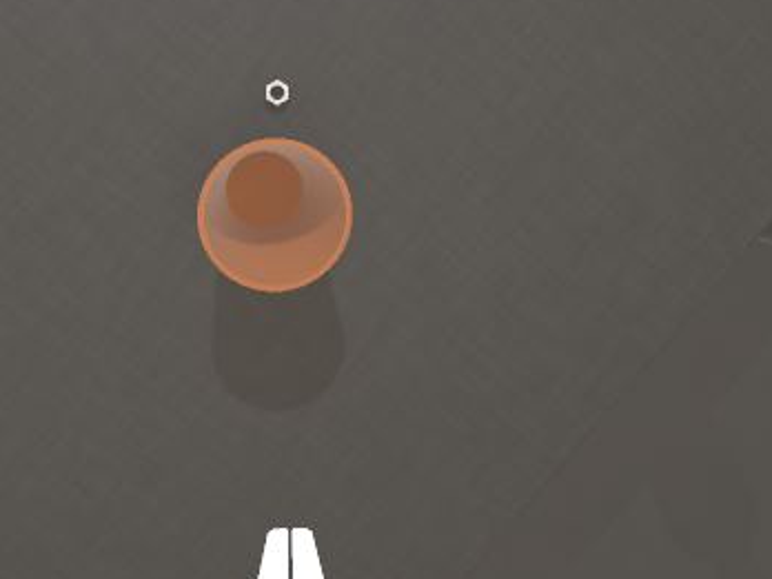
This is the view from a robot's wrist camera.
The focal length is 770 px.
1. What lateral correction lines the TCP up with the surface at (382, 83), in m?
Right by 0.059 meters.
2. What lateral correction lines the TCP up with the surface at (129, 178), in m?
Left by 0.092 meters.
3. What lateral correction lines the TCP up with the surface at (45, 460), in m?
Left by 0.147 meters.
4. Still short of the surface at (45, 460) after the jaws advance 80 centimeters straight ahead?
No.
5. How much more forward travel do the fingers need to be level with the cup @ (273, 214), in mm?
330 millimeters.
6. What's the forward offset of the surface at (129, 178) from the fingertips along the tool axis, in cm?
32.7 centimeters.
